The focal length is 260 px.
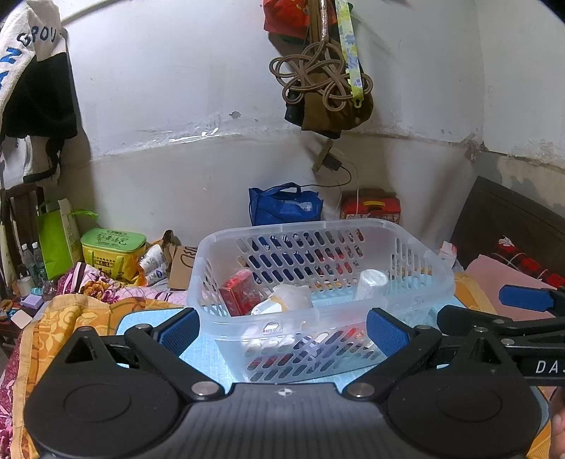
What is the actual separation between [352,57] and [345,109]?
0.164 metres

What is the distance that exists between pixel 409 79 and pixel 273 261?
1.030m

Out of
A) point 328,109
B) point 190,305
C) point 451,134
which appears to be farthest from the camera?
point 451,134

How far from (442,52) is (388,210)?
2.741 ft

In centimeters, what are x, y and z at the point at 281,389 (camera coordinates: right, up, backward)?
(0.0, -3.6, -6.2)

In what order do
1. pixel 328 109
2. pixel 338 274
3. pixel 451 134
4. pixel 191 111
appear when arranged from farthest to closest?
1. pixel 451 134
2. pixel 191 111
3. pixel 328 109
4. pixel 338 274

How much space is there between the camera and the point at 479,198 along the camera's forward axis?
3.321ft

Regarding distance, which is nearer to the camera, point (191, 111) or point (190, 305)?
point (190, 305)

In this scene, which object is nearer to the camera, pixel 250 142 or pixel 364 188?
pixel 250 142

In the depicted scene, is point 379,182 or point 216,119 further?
point 379,182

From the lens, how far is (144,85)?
74.5 cm

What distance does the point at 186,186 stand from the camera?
953 mm

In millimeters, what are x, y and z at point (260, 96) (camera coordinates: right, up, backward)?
(-80, 561, -842)

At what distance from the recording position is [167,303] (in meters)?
0.789

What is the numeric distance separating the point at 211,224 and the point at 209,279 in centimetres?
76.9

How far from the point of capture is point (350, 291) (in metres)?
0.427

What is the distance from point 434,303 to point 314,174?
2.773 feet

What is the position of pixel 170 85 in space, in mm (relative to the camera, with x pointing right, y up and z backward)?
(-414, 609, -768)

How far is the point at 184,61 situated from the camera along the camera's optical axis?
73.3 cm

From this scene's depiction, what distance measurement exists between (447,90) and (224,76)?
3.230 feet

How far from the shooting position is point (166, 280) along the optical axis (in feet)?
3.310

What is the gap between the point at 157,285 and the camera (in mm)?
968

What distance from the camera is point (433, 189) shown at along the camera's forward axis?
108.3cm
